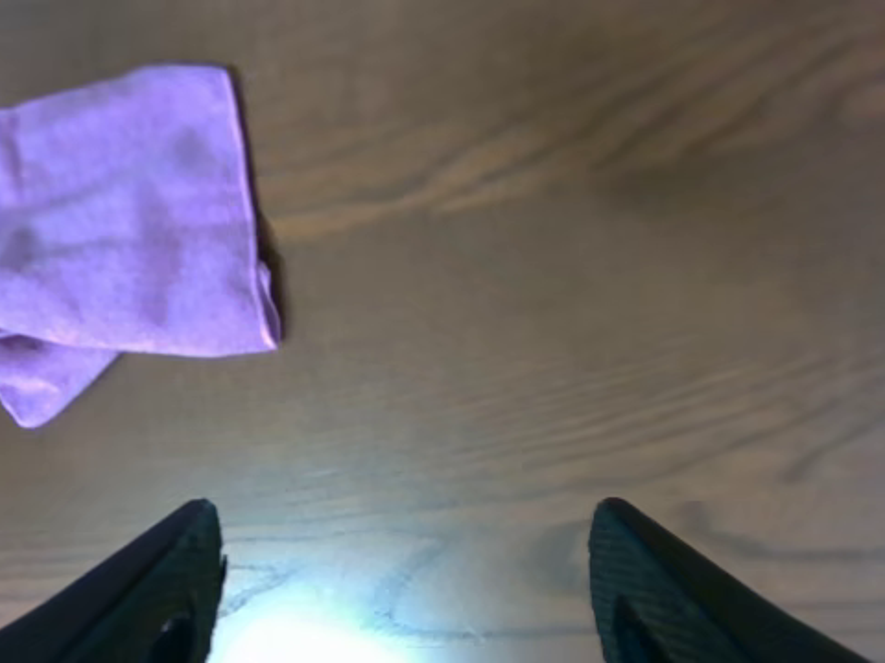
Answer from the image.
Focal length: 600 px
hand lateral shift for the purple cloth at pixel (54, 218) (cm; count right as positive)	-20.3
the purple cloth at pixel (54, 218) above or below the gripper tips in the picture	above
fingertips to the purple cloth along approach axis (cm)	26.9
